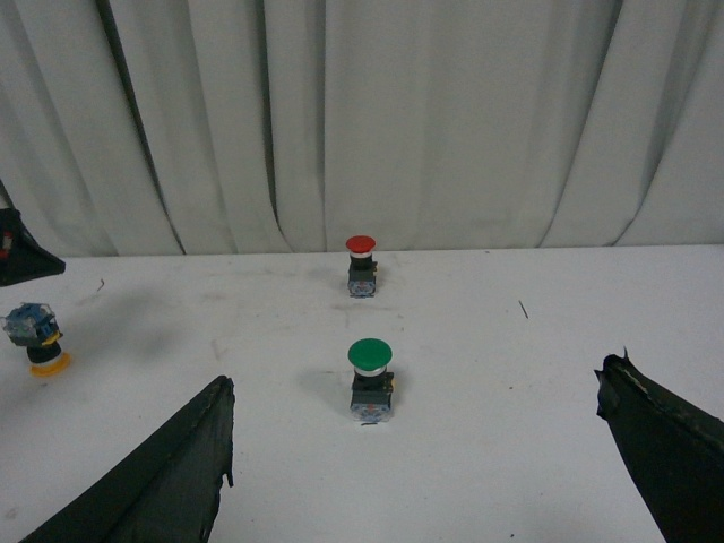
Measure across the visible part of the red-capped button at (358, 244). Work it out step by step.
True size ≈ 3.6 cm
Endpoints: (346, 244), (375, 244)
Apparent size = 375 − 346 = 29 px
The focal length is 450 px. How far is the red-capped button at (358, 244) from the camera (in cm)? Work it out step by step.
Distance from the camera = focal length × true size / apparent size = 450 × 3.6 / 29 = 55.9 cm
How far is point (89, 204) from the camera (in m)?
0.68
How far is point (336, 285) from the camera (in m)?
0.64
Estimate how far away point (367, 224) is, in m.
0.68
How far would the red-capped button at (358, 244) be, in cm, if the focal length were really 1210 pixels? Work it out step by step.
Distance from the camera = focal length × true size / apparent size = 1210 × 3.6 / 29 = 150.2 cm
